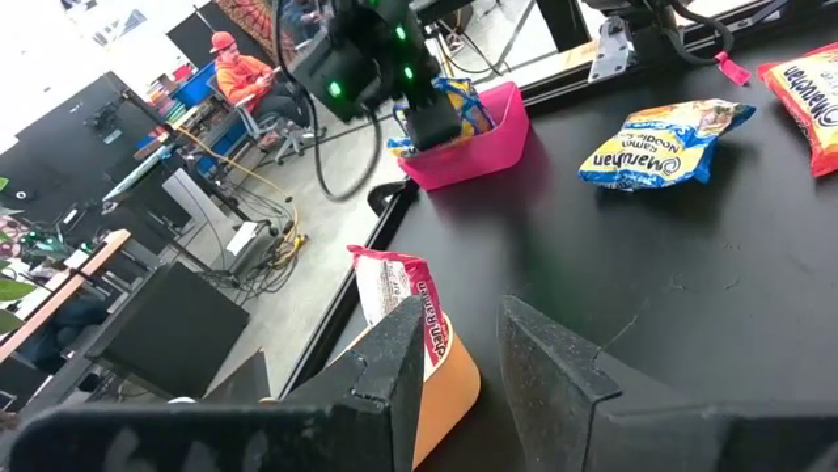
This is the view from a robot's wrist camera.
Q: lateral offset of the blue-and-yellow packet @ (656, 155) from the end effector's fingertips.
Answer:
20.4 cm to the right.
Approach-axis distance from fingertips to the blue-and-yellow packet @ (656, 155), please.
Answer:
29.6 cm.
